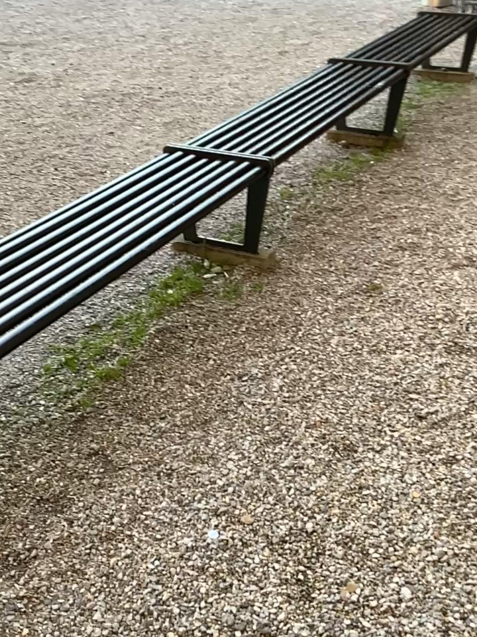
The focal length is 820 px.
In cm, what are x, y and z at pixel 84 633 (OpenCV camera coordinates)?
(-36, 74, 192)

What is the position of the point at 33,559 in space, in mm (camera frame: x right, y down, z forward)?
(-536, 631, 2138)

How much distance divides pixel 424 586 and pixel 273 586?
14.7 inches

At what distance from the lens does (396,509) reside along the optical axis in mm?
2288

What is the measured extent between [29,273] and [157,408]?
2.00 ft

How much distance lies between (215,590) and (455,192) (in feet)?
10.1

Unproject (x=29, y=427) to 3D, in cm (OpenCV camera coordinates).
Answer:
(-68, 36, 266)

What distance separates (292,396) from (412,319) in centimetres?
74

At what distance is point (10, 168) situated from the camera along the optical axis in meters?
4.75

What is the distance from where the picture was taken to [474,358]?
9.79 ft

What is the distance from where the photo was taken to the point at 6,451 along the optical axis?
8.37ft

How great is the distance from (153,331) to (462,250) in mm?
1560

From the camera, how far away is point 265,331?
10.4 ft

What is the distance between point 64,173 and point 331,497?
9.90 ft

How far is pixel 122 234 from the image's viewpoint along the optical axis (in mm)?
2833

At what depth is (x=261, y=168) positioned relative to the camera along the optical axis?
356 centimetres

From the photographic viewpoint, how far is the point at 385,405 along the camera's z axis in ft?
8.96

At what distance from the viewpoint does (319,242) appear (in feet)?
13.0
